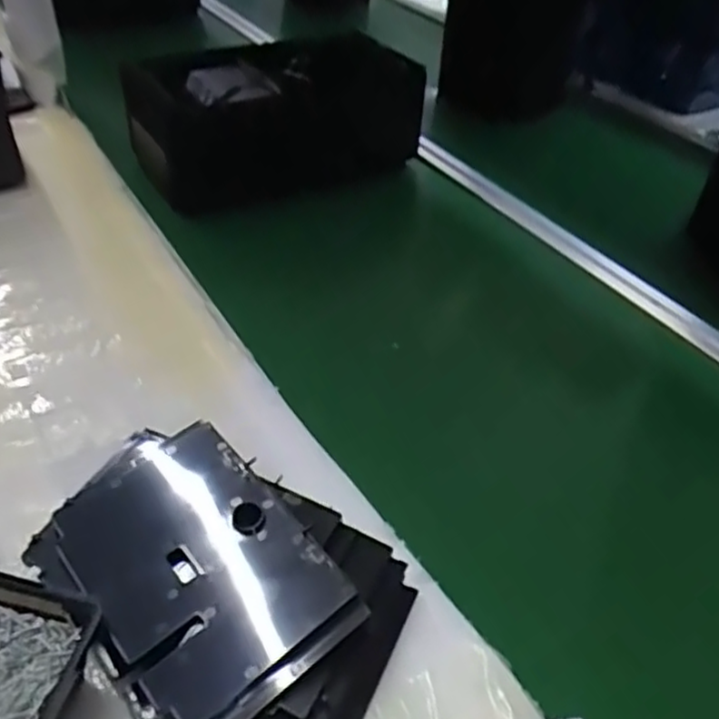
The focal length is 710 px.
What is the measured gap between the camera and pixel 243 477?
485mm

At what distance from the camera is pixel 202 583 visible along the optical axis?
436mm

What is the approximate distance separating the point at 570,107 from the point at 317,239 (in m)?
0.60

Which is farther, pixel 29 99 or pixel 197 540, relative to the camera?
pixel 29 99

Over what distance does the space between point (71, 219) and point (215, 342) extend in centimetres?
31.3

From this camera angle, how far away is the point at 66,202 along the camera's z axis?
0.84 m

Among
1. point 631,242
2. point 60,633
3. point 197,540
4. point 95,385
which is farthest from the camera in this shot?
point 631,242

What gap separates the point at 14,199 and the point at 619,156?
110.4 centimetres

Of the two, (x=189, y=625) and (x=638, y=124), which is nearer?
(x=189, y=625)

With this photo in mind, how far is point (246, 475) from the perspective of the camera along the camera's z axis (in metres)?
0.49

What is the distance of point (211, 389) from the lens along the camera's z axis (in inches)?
25.07

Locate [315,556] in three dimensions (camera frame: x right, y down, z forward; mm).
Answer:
(-28, 124, 447)

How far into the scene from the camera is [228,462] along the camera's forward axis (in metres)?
0.49

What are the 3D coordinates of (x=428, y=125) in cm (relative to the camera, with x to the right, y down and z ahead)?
(12.2, -41.1, 124.8)

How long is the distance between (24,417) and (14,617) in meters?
0.23

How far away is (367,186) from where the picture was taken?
104.2cm

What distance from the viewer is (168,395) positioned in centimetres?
63.6

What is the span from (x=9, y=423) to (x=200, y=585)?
267 millimetres

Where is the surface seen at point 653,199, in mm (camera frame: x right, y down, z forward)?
(607, -331, 1467)

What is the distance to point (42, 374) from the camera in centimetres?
64.7

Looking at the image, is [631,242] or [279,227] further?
[631,242]

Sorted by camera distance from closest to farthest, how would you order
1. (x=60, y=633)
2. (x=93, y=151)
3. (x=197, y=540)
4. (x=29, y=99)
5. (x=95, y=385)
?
(x=60, y=633) → (x=197, y=540) → (x=95, y=385) → (x=93, y=151) → (x=29, y=99)

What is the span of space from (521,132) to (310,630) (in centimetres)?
111.0
